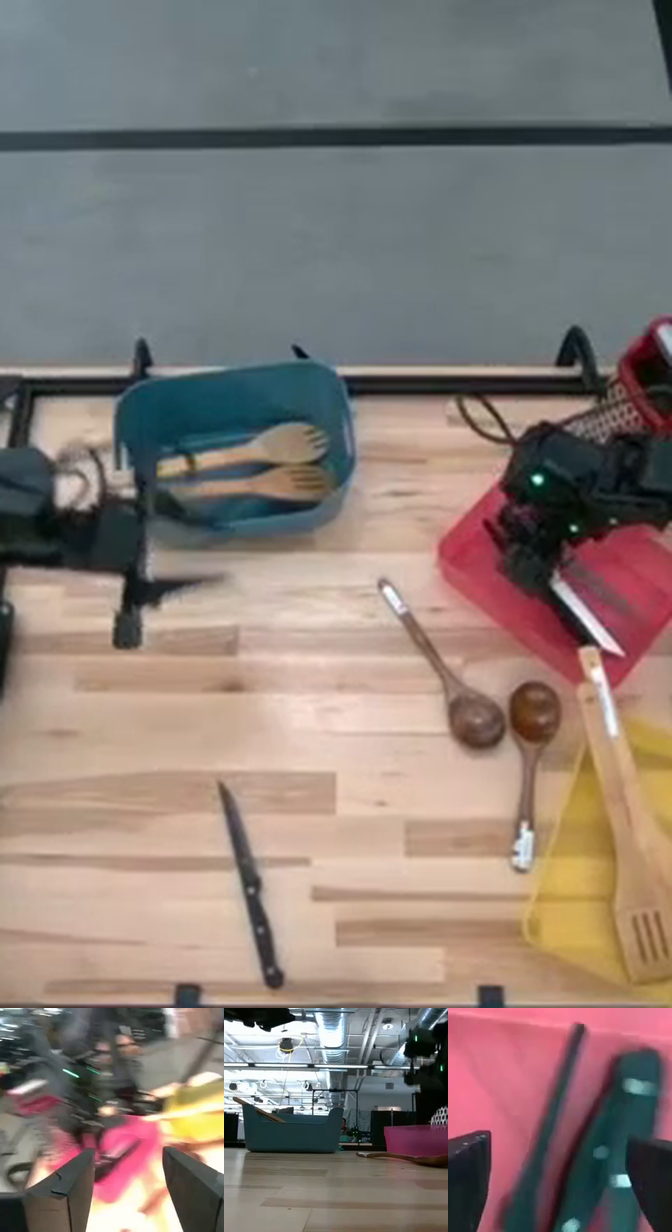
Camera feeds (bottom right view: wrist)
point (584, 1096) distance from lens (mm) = 191
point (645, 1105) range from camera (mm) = 178
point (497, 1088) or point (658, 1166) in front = point (658, 1166)
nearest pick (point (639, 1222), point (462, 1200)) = point (462, 1200)
